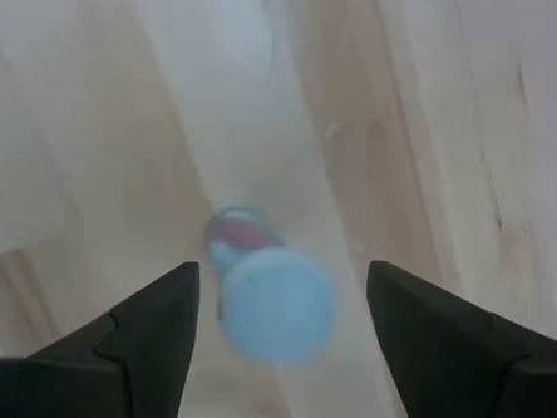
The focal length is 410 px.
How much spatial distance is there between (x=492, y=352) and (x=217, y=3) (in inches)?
5.40

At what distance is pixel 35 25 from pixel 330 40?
10.8 cm

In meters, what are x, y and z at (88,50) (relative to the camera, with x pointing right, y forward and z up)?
(-0.068, 0.139, 0.056)

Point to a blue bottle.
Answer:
[270,298]

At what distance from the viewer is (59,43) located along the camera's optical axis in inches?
5.38

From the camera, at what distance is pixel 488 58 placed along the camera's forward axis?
0.589 feet

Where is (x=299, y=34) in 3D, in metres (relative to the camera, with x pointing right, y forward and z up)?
(0.008, 0.157, 0.067)

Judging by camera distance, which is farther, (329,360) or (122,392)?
(329,360)

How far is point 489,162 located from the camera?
0.629 feet

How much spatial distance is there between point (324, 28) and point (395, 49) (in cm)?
3.2

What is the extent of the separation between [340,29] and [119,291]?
13.7cm

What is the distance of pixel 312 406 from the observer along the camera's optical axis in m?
0.199

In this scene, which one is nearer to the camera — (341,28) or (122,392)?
(122,392)

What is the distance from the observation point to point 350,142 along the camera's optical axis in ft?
0.567

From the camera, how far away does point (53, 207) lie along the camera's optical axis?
0.148m

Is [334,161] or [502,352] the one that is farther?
[334,161]

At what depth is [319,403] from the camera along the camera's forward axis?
7.86 inches

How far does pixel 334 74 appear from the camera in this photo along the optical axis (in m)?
0.164
